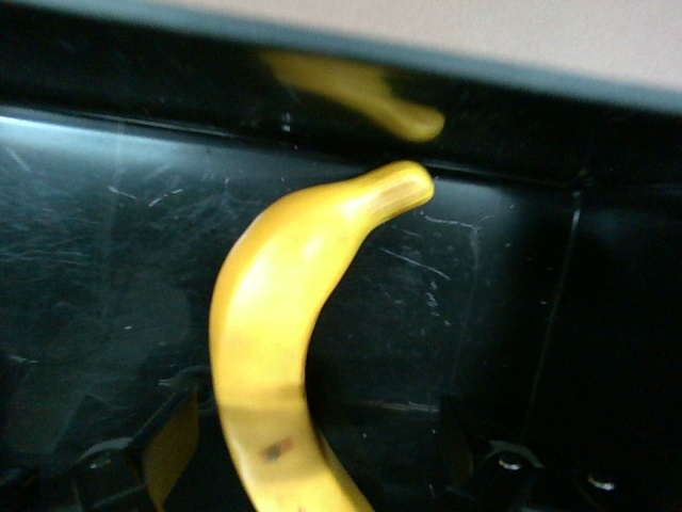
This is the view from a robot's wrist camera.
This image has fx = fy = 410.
To grasp the curved yellow banana at (280, 272), the jaws have to slide left.
In the gripper's frame, the curved yellow banana at (280, 272) sits relative to its pointing line, up or down, at 6.1cm up.
From where the picture was taken, the curved yellow banana at (280, 272) is about 13.3cm away.
